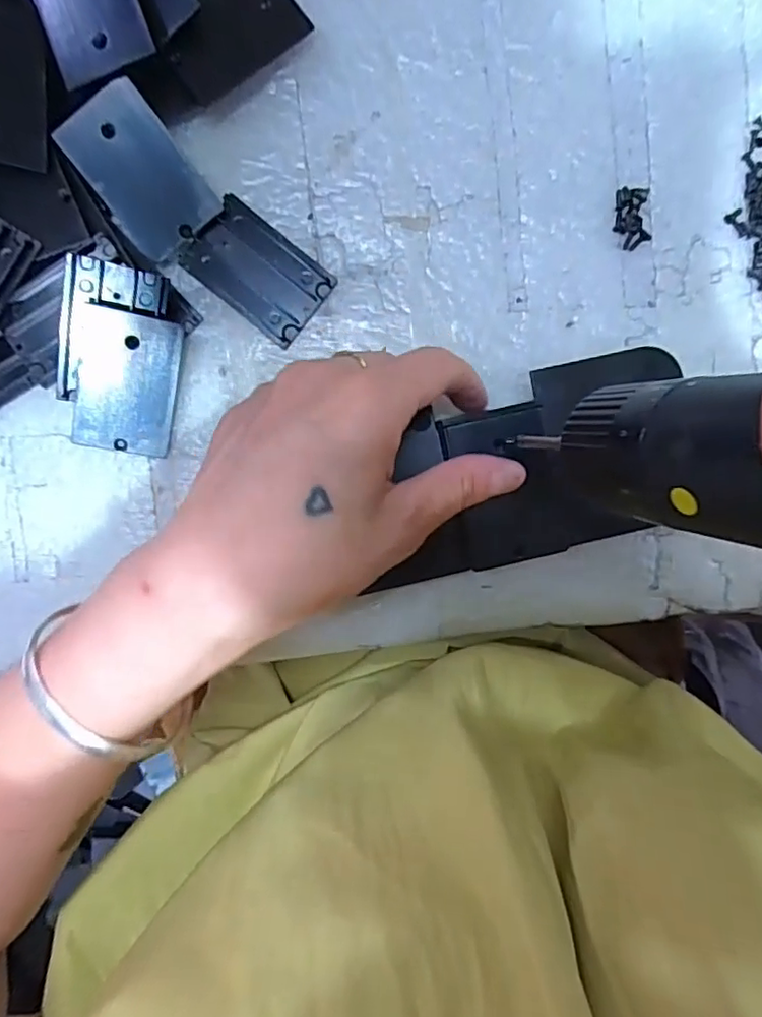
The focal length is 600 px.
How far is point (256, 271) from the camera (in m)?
0.244
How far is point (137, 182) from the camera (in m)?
0.230
